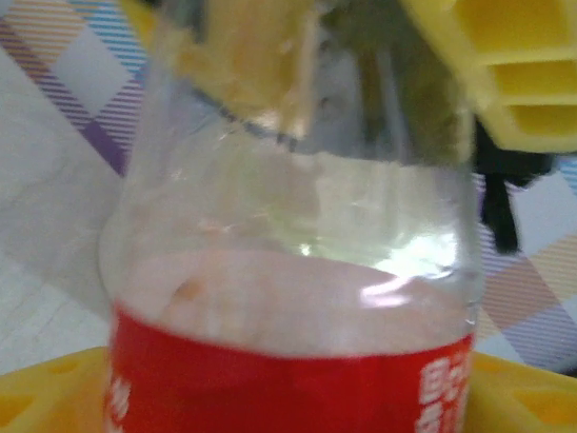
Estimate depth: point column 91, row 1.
51.5 centimeters
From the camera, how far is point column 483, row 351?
61.5 centimeters
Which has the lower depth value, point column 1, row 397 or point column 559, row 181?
Point column 1, row 397
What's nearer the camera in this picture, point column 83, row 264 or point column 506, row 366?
Point column 506, row 366
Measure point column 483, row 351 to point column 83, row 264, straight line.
55.3 centimeters
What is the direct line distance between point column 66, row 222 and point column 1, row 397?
38.7 centimeters
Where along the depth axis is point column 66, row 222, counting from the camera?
41.0 centimeters
